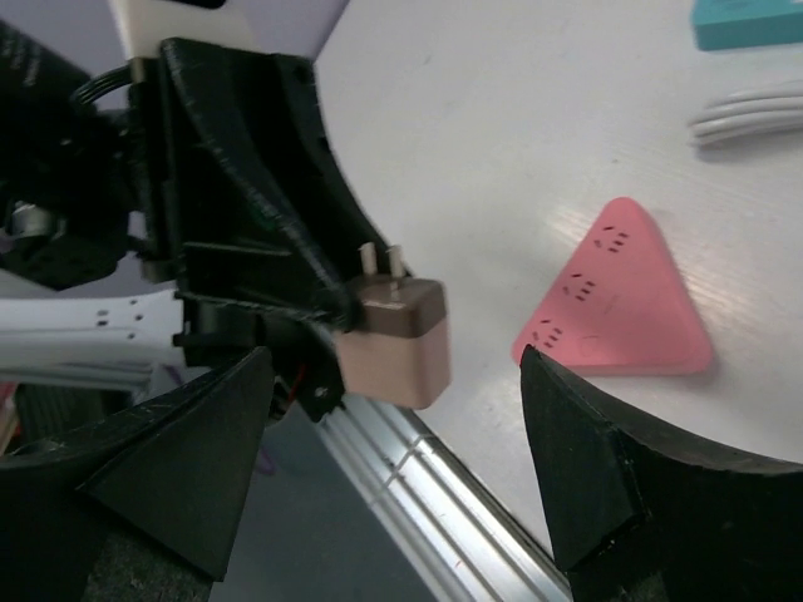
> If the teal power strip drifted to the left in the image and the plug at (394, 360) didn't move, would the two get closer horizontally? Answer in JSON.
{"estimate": "yes"}
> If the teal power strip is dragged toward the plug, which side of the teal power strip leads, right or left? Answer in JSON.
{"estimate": "left"}
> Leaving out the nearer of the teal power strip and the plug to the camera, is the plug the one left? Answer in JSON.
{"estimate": "no"}
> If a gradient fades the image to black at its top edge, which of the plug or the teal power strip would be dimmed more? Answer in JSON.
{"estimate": "the teal power strip"}
